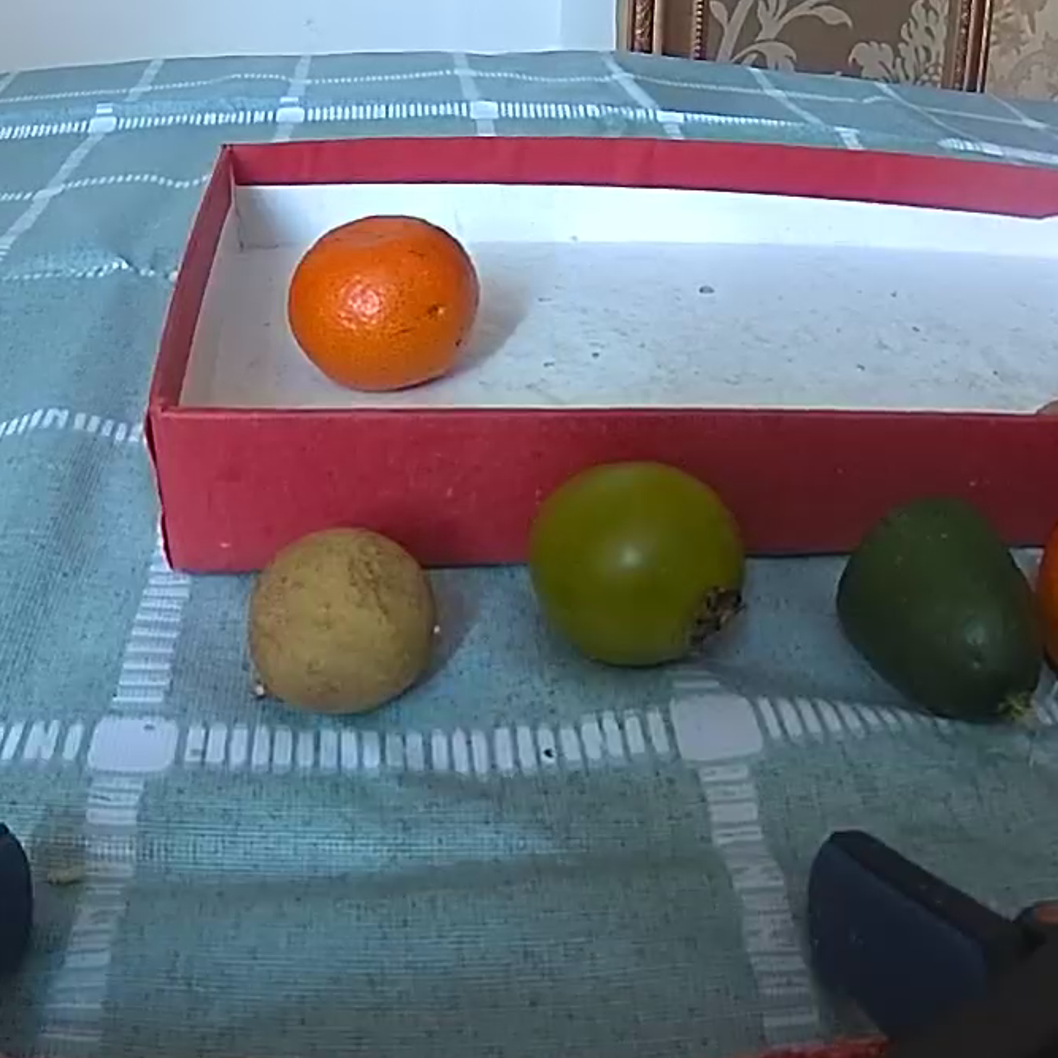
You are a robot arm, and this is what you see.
(1) Say someone nudges the small brown round fruit near (343, 608) straight toward the middle of the picture. Would it slide left or right?
Solution: right
(2) A vertical line starts at the photo's centre and slides sideways. To cross the small brown round fruit near (343, 608) before reaching a side edge, which way should it slide, right or left?
Solution: left
(3) Would turning the camera right reduce the error in centring the red box near (925, 279)?
Solution: yes
